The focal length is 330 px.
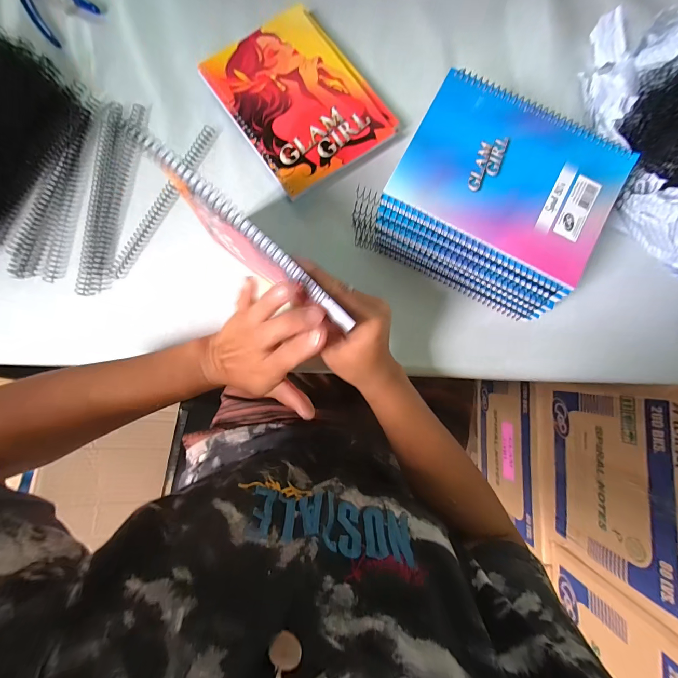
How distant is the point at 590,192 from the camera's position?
1.018ft

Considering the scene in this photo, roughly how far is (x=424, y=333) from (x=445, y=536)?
20.1 centimetres

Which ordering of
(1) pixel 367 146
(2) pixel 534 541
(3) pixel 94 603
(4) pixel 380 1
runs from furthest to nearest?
(2) pixel 534 541, (4) pixel 380 1, (1) pixel 367 146, (3) pixel 94 603

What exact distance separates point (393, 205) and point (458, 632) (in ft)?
1.053

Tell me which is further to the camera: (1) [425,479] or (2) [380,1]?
(2) [380,1]

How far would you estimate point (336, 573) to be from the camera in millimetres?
215

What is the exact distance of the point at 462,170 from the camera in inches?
12.19

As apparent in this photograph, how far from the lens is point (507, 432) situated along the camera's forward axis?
2.718 ft

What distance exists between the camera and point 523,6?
0.428m

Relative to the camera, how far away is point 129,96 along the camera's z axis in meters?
0.393

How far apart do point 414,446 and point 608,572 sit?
51.0cm

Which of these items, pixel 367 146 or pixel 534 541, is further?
pixel 534 541

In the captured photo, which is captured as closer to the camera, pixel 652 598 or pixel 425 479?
pixel 425 479

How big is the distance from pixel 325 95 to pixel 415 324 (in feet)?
0.948

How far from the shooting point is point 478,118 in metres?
0.313

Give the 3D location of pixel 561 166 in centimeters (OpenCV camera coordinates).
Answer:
(21.2, -16.4, 31.2)

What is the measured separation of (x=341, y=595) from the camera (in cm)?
19.8

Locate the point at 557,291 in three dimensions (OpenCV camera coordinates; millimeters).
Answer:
(207, -45, 311)

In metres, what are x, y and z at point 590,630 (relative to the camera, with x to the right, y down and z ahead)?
(0.436, 0.506, 0.569)

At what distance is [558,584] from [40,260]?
101.2cm

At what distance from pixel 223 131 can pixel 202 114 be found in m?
0.032

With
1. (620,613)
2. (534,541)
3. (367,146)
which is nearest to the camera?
(367,146)

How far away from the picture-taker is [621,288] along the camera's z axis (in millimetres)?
392
